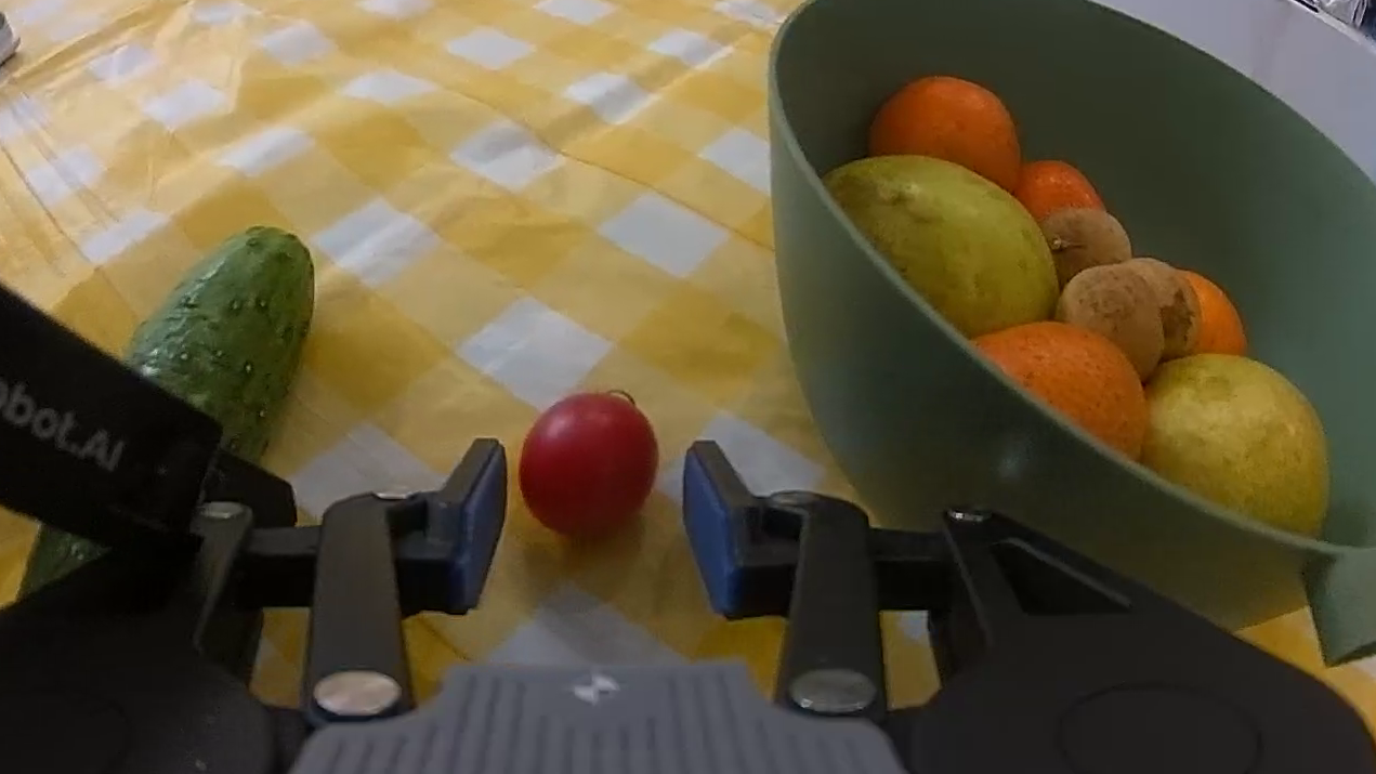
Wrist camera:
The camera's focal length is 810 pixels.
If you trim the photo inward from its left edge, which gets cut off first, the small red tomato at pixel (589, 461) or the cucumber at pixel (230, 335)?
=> the cucumber
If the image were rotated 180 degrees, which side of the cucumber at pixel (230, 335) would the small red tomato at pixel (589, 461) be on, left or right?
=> left
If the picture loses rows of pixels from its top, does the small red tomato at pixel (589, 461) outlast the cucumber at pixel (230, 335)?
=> yes
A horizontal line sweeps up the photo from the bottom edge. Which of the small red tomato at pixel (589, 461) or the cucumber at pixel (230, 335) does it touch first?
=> the small red tomato
